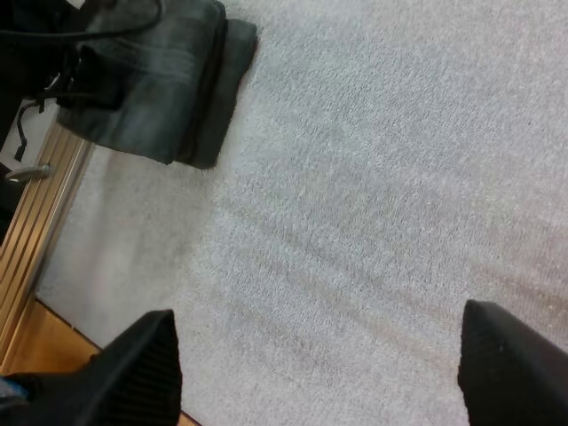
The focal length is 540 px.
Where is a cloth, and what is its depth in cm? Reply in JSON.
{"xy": [240, 49], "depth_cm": 52.0}
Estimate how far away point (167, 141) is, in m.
0.50
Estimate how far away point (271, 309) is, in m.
0.47
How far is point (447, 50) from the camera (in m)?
0.43
